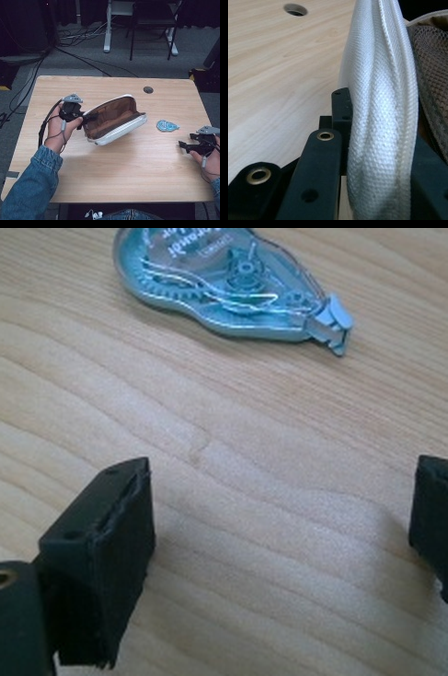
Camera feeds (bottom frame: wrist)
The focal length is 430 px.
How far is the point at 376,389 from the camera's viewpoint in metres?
0.130

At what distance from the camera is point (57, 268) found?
16.5cm

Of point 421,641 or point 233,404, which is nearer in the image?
point 421,641

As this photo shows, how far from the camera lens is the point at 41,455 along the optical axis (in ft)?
0.400

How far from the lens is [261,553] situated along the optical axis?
0.344 feet

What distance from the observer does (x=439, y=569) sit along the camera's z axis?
7.9 cm

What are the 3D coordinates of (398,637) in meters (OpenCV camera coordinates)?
(0.039, 0.042, 0.093)

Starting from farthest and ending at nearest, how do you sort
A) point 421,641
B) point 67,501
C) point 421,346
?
point 421,346, point 67,501, point 421,641

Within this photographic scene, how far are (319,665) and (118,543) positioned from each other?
0.176 feet

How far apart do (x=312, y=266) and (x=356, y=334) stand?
0.039 metres

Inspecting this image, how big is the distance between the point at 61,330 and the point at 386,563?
12.5 centimetres

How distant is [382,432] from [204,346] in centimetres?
6.3

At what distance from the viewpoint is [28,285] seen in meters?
0.160

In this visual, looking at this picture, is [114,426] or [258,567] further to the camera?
[114,426]

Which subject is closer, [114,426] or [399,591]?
[399,591]

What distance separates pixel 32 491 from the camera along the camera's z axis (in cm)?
11.6

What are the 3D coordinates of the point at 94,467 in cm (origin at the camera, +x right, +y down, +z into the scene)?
(-3.5, 0.4, 11.9)

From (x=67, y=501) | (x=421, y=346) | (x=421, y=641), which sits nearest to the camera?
(x=421, y=641)

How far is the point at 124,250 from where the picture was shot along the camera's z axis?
15.6 centimetres

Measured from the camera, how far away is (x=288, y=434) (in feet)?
0.401

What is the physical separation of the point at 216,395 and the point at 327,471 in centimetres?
4.1

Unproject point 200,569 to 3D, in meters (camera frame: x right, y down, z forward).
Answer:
(-0.006, 0.028, 0.103)

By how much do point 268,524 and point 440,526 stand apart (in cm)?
4.3
